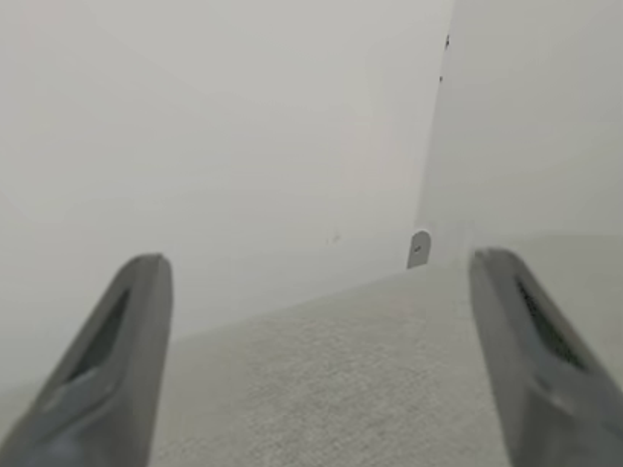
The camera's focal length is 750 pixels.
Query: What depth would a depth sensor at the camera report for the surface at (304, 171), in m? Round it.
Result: around 0.63 m
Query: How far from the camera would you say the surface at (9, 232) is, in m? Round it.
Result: around 0.49 m
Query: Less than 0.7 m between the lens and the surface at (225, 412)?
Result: yes
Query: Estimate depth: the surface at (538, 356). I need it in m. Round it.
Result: around 0.08 m
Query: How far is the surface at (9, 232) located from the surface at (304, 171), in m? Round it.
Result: around 0.24 m
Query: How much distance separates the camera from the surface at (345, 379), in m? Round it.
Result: around 0.39 m
